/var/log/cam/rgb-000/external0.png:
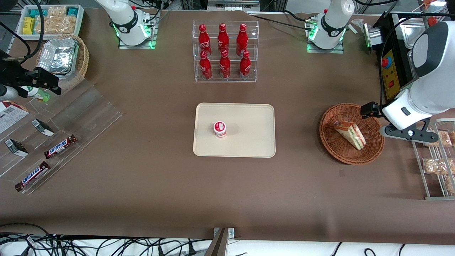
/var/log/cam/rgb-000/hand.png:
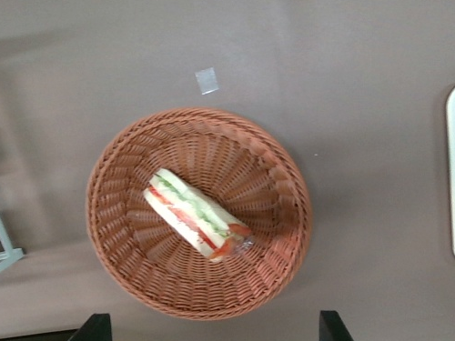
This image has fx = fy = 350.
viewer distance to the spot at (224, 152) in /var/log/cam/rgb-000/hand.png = 474 millimeters
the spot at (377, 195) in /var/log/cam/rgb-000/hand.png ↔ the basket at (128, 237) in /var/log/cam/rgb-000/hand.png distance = 359 millimeters
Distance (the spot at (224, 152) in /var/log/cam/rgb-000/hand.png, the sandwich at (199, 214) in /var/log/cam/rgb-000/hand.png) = 90 millimeters
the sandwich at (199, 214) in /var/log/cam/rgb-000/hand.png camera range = 441 millimeters
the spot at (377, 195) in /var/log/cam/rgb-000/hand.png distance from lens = 485 millimeters
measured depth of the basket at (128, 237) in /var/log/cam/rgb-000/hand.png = 504 millimeters
